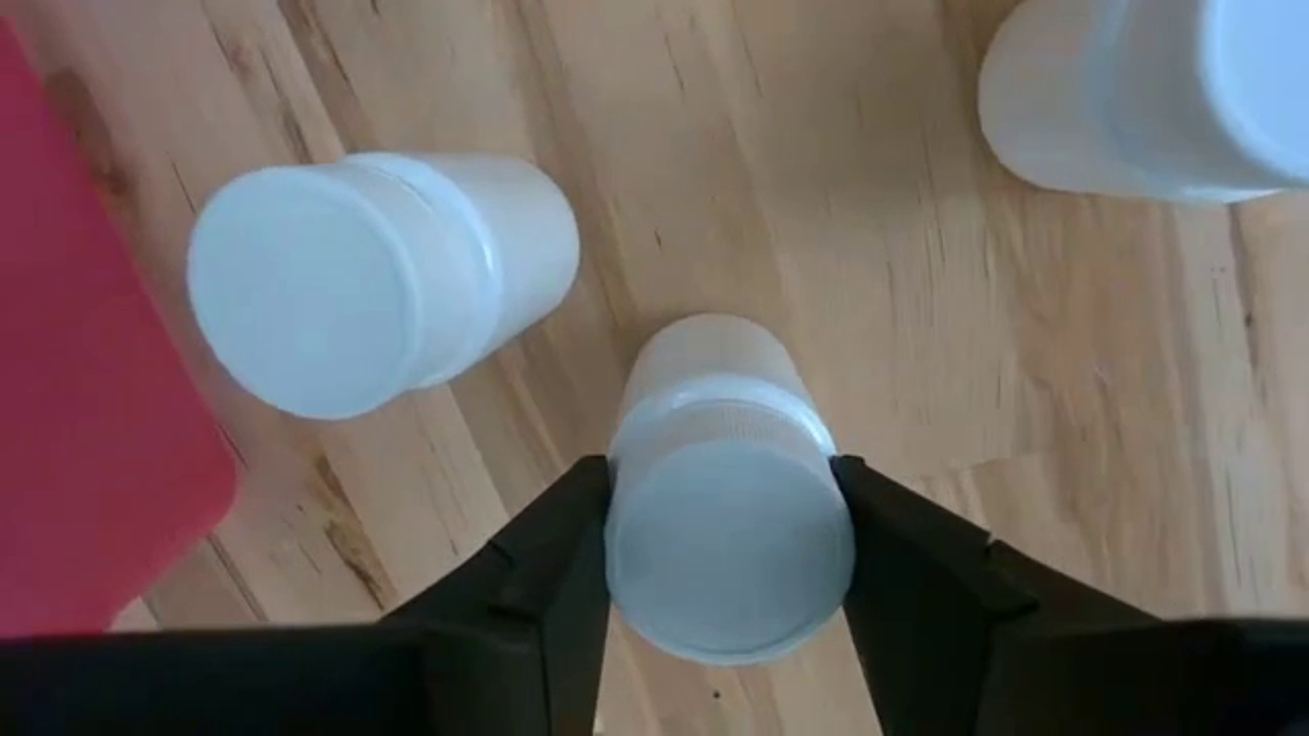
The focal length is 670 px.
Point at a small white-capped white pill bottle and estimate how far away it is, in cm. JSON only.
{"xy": [729, 491], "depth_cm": 8.7}
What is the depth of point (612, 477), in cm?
9.8
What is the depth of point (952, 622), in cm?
6.6
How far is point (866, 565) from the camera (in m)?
0.09
